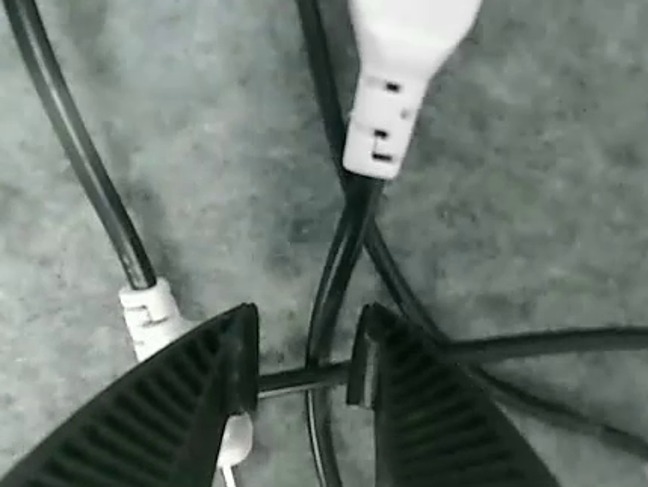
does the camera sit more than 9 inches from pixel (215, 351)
Nope.
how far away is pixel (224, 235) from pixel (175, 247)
About 0.4 inches.
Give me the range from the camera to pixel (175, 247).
About 5.2 inches.
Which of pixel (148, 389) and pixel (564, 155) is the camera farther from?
Pixel (564, 155).
